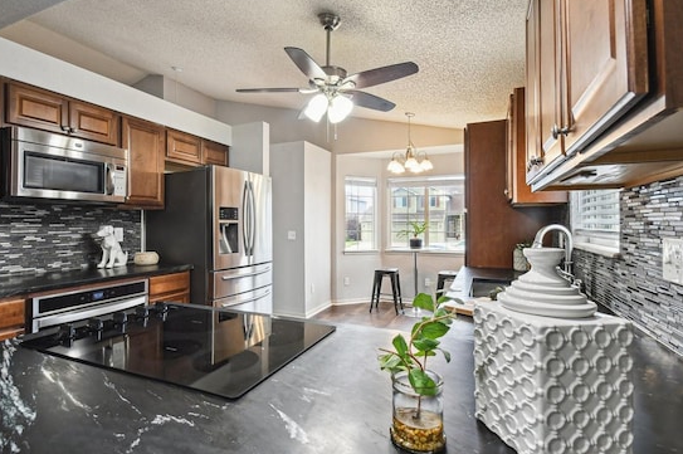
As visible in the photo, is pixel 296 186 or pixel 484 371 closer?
pixel 484 371

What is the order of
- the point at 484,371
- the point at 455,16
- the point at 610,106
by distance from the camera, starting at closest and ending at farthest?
the point at 610,106
the point at 484,371
the point at 455,16

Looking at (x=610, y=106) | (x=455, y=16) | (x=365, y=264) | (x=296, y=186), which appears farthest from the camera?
(x=365, y=264)

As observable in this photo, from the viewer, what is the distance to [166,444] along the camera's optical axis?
0.60 m

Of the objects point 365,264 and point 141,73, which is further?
point 365,264

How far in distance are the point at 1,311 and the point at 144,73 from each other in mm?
2852

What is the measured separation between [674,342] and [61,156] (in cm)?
325

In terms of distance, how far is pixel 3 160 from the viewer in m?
2.13

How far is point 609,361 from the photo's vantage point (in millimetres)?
551

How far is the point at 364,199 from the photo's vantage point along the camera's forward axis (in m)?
5.85

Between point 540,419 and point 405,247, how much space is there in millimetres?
5398

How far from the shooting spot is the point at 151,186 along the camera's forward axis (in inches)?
124

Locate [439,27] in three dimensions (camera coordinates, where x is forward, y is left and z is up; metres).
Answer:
(2.24, -0.60, 1.25)

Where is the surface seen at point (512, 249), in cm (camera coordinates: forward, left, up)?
(299, -138, -18)

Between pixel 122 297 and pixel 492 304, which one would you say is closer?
pixel 492 304

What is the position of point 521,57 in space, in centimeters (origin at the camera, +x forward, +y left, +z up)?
(254, -124, 118)

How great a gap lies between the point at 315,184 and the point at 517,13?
129 inches

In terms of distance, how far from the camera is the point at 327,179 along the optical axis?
5.32m

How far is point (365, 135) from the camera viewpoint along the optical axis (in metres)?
5.31

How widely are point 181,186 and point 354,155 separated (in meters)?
2.89

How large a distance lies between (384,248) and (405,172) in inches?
49.5

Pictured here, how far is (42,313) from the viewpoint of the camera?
2.02 meters

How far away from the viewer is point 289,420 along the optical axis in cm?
69
